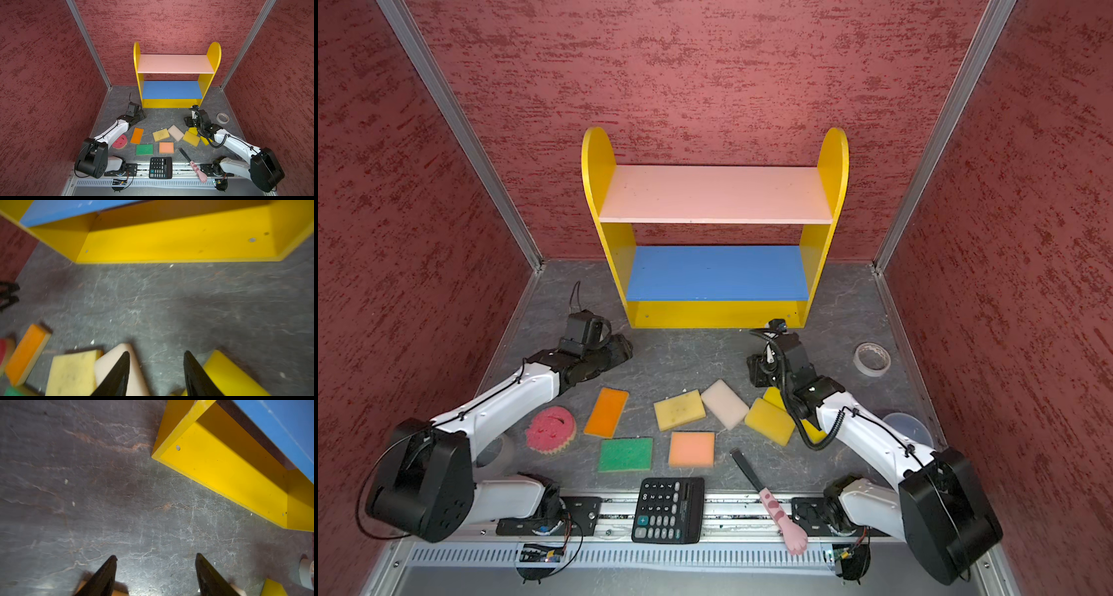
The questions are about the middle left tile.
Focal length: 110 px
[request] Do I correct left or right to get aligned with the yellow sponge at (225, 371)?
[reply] right
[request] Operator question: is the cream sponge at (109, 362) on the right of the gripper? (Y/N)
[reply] N
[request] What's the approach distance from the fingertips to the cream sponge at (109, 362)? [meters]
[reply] 0.064m
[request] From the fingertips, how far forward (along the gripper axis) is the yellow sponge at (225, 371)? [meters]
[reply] 0.021m
